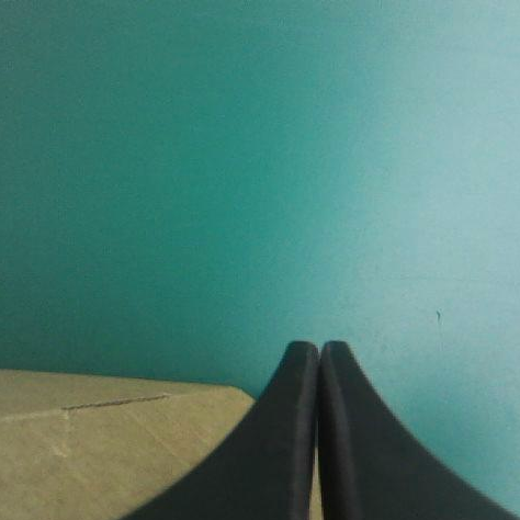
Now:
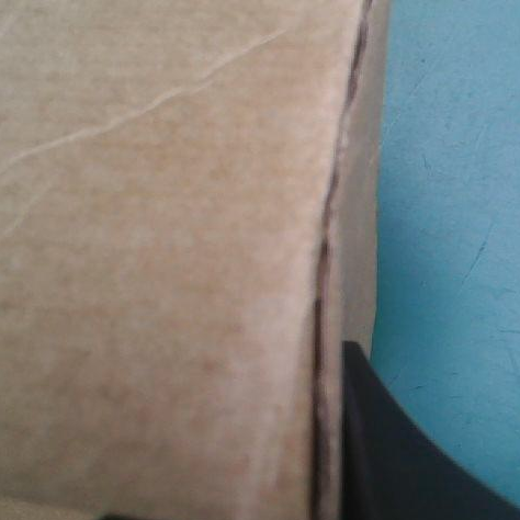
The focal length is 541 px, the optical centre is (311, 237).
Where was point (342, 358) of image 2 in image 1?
on the gripper
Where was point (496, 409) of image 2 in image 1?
out of view
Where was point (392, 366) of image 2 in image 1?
out of view
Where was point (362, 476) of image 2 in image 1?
on the gripper
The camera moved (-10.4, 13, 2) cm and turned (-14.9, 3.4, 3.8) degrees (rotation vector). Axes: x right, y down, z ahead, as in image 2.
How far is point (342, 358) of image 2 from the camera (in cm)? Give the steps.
In image 1: it moves with the camera, so can't triangulate
Estimated depth ≈ 10.9 cm
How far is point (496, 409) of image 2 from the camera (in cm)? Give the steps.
In image 1: out of view, so can't triangulate
Estimated depth ≈ 28.6 cm
